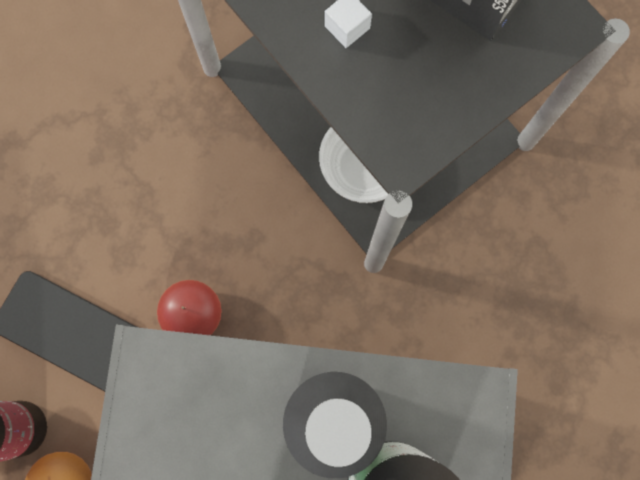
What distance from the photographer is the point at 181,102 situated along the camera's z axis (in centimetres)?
92.5

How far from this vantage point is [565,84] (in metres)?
0.73

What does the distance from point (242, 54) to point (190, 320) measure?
32.8 centimetres

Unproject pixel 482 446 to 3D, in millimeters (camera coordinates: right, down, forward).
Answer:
(121, 153, 580)

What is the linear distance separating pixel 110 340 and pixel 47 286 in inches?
3.74

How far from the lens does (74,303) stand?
0.87m

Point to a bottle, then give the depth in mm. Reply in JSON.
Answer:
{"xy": [334, 425], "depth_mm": 358}

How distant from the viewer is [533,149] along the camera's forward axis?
2.997 ft

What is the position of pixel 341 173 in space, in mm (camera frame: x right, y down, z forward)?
(25, -76, 897)

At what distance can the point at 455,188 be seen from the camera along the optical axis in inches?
35.35

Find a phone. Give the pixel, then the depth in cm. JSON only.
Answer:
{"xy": [60, 327], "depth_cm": 86.6}

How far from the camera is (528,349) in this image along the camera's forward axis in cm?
86.9

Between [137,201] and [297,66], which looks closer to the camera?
[297,66]

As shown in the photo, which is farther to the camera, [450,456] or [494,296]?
[494,296]

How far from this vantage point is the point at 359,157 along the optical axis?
0.61 meters

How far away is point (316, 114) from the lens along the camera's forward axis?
91.5cm

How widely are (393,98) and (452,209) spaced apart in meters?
0.30

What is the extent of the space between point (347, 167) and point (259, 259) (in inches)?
5.75

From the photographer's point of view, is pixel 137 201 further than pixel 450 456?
Yes
